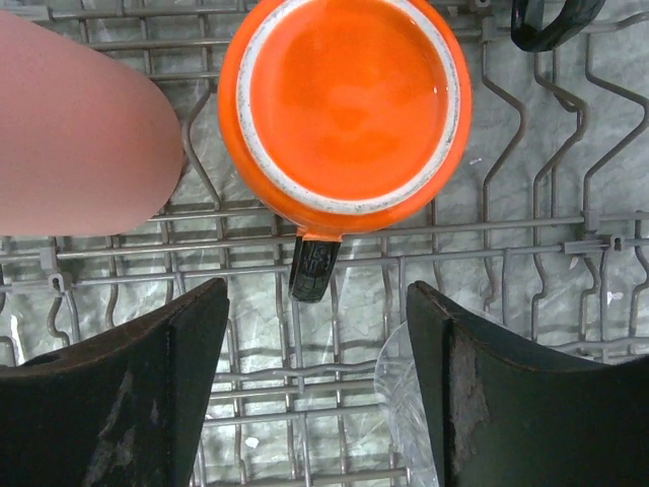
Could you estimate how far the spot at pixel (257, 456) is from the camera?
I'd estimate 9.2 in.

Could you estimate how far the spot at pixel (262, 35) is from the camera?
I'd estimate 4.6 in.

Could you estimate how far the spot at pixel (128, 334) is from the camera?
I'd estimate 3.5 in.

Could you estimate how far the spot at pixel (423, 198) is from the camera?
I'd estimate 5.1 in.

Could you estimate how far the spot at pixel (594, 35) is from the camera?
I'd estimate 8.4 in.

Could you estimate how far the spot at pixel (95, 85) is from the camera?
I'd estimate 5.3 in.

